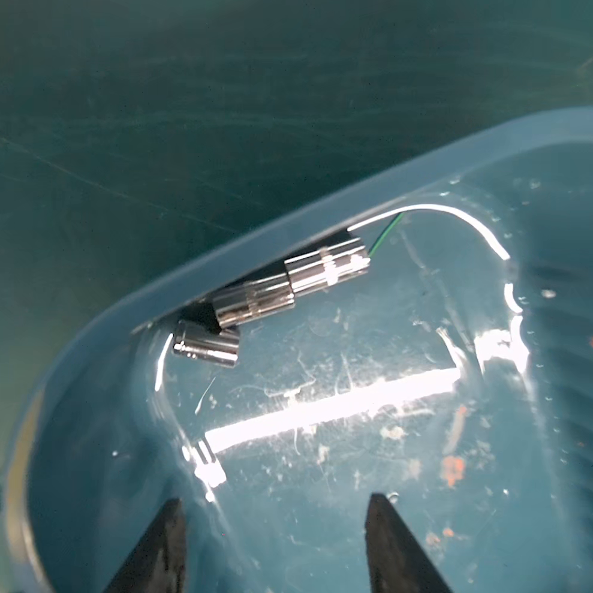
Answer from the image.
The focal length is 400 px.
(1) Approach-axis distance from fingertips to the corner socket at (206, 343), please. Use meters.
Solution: Around 0.046 meters
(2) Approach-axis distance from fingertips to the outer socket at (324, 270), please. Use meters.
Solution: Around 0.054 meters
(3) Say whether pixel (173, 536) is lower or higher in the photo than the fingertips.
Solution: Lower
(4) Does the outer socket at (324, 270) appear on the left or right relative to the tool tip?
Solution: Right
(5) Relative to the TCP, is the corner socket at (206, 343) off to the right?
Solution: No
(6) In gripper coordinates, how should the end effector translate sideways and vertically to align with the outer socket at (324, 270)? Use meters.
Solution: 0.015 meters right, 0.025 meters up
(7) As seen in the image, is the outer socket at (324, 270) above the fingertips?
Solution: Yes
